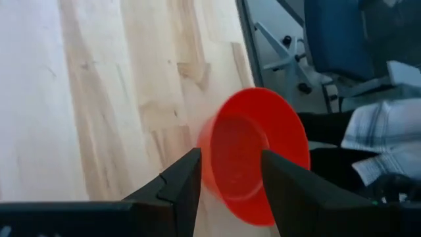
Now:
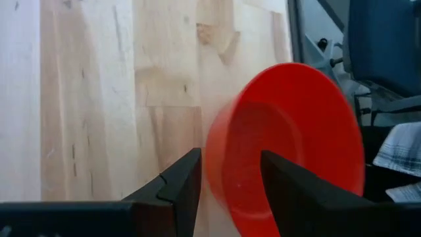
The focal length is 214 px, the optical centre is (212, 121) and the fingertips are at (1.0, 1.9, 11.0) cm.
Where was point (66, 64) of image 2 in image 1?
[91, 111]
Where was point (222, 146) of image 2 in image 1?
[208, 152]
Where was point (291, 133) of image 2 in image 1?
[258, 134]
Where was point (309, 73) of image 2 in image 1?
[266, 94]
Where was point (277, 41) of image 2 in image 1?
[239, 65]
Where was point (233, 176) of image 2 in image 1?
[220, 172]
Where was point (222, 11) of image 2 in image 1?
[195, 50]
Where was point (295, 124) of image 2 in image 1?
[259, 127]
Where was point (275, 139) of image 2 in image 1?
[247, 140]
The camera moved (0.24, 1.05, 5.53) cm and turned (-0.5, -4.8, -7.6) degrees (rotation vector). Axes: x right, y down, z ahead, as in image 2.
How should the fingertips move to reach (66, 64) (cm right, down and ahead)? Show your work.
Same point in image 1: (91, 111)
Lens distortion: small
With the camera's turn undone = (91, 111) rotated by (0.5, 4.8, 7.6) degrees = (116, 95)
Disparity in x = 116 − 66 = 50 px
Pixels from centre = 116 − 212 = -96 px
Depth = (focal length × move right − pixels from centre × move ahead) ÷ disparity = (214 × 0.24 − (-96) × 5.53) ÷ 50 = (51.36 − (-530.88)) ÷ 50 = 582.24 ÷ 50 = 11.6 cm
Right of the camera = (x − centre x) × depth ÷ focal length = (66 − 212) × 11.6 ÷ 214 = -7.9 cm
Down from the camera = (y − centre y) × depth ÷ focal length = (64 − 121) × 11.6 ÷ 214 = -3.1 cm
Offset = (right, down, depth) − fingertips = (-7.9, -3.1, 11.6) − (1.0, 1.9, 11.0) = (-8.9, -5.0, 0.6) cm
Between the fingers? no
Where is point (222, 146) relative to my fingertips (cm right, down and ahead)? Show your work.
Same point in image 1: (208, 152)
Lens distortion: small
With the camera's turn undone = (208, 152) rotated by (0.5, 4.8, 7.6) degrees = (222, 151)
Disparity in y = 151 − 146 = 5 px, too small to triangulate
Depth by eye ≈ 11.1 cm
Right of the camera = (x − centre x) × depth ÷ focal length = (222 − 212) × 11.1 ÷ 214 = 0.5 cm
Down from the camera = (y − centre y) × depth ÷ focal length = (146 − 121) × 11.1 ÷ 214 = 1.3 cm
Offset = (right, down, depth) − fingertips = (0.5, 1.3, 11.1) − (1.0, 1.9, 11.0) = (-0.5, -0.6, 0.1) cm
Between the fingers? yes
